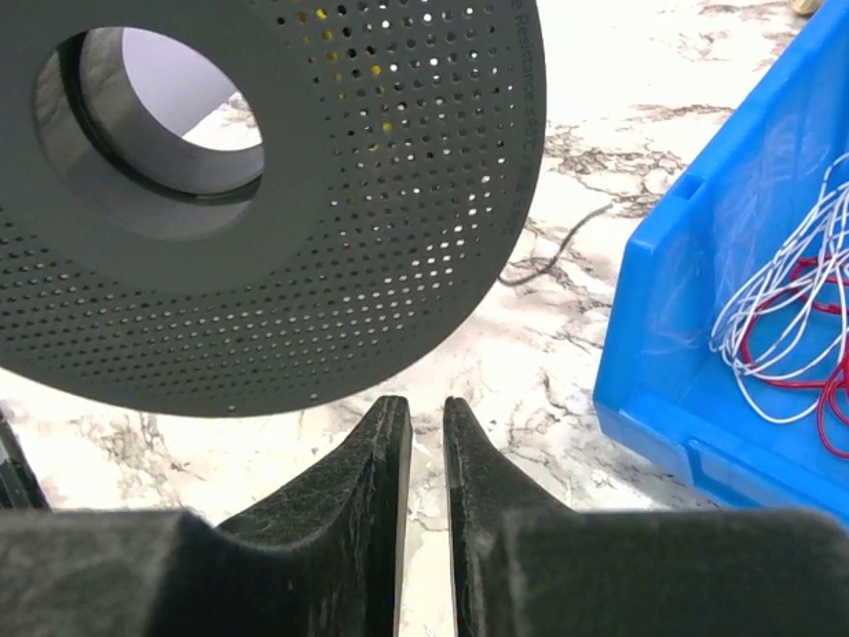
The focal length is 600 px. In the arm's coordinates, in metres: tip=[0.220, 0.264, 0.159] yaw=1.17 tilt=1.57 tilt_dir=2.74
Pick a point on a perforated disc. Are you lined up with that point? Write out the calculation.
Perforated disc: pixel (178, 289)
Spot straight below the gripper: (542, 584)
Offset right in the image ≈ -0.069 m
Offset up in the image ≈ 0.040 m
Image right, in the arm's axes = (cos(yaw), sin(yaw)) = (cos(1.17), sin(1.17)) = (0.390, 0.921)
Image up, in the arm's axes = (-sin(yaw), cos(yaw)) = (-0.921, 0.390)
Move = offset right × image right + offset up × image up = -0.069 × (0.390, 0.921) + 0.040 × (-0.921, 0.390) = (-0.064, -0.048) m
Target = tip + move = (0.220, 0.264) + (-0.064, -0.048) = (0.156, 0.216) m
Length of the move = √((-0.064)² + (-0.048)²) = 0.080 m
Lined up (within 0.02 m)? 0.080 ≥ 0.02, so no
